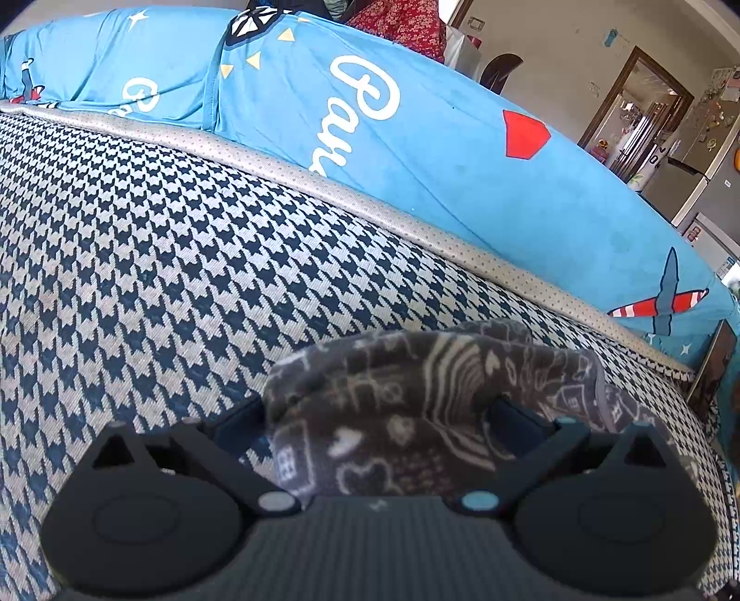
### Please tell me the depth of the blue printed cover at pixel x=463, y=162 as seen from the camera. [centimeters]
Approximately 32.4 cm.

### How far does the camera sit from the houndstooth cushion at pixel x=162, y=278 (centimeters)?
Close to 20.3 cm.

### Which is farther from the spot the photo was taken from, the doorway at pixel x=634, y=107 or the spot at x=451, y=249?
The farther one is the doorway at pixel x=634, y=107.

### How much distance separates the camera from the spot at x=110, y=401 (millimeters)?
Close to 144 mm.

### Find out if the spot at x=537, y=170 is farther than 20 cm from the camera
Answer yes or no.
yes

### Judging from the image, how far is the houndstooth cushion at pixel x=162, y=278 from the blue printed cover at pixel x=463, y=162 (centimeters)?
About 29.7 cm.

